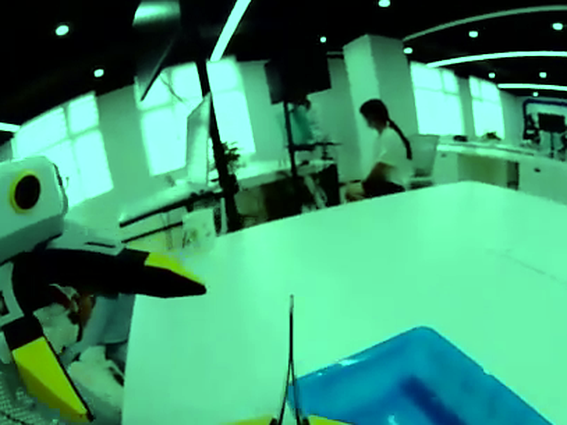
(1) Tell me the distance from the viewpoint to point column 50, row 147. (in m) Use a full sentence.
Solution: From where the picture was taken, point column 50, row 147 is about 3.35m away.
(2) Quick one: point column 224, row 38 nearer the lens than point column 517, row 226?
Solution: no
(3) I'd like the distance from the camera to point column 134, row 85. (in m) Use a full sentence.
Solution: From the viewpoint of this photo, point column 134, row 85 is 3.69m away.
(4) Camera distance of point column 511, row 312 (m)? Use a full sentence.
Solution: Judging by eye, point column 511, row 312 is 0.25m from the camera.
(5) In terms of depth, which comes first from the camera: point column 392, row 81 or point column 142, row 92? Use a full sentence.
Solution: Point column 392, row 81 and point column 142, row 92 differ in depth, and the closer of them is point column 142, row 92.
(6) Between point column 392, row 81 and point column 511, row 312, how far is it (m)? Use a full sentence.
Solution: Measured point to point, point column 511, row 312 and point column 392, row 81 are 4.05m apart.
